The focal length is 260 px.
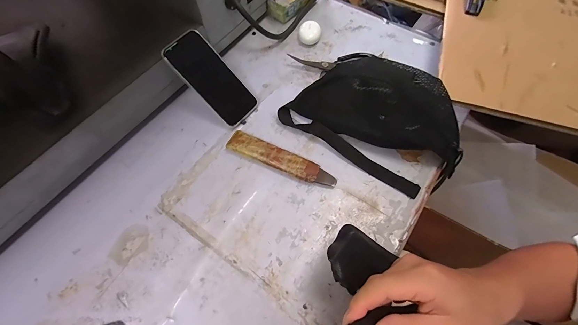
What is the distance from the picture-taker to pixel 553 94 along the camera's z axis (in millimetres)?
415

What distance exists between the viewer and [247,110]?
47.7 centimetres

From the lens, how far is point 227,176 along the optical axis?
1.423 ft

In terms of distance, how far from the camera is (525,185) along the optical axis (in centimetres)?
80.6

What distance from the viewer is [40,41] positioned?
1.370 feet

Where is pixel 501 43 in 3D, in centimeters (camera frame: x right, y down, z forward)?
(38.0, -21.3, 47.3)

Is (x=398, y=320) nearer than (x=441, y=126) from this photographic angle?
Yes

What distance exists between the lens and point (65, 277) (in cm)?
36.8

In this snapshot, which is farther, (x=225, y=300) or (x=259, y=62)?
(x=259, y=62)

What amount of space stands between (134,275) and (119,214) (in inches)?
3.80

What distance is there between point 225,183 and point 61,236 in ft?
0.817

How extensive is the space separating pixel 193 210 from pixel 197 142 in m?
0.124

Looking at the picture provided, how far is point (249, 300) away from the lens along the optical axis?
0.353m

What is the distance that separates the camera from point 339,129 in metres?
0.459

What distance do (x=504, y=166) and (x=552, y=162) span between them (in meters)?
0.104

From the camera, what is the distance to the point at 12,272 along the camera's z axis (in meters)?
0.368

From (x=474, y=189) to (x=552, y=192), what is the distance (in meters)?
0.215

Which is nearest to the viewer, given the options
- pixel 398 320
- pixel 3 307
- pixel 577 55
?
pixel 398 320

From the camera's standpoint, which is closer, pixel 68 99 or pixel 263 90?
pixel 68 99

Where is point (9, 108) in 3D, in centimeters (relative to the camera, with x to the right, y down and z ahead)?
(-39.3, -7.6, 37.1)

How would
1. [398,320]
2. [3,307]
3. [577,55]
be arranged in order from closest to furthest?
[398,320], [3,307], [577,55]

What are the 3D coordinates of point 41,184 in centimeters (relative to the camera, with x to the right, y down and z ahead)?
(-34.1, 3.1, 36.5)

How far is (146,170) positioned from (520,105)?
1.983ft
